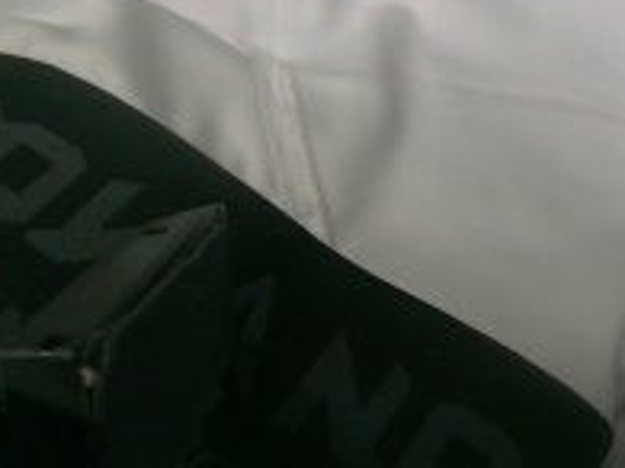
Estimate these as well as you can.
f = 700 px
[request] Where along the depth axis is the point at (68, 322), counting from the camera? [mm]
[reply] 69
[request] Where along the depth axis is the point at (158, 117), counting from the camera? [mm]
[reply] 154
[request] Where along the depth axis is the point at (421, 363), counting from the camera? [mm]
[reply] 113
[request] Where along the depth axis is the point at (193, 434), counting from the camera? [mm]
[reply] 85
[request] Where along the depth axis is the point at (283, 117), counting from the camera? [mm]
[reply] 151
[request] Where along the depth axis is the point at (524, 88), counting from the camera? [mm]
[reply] 138
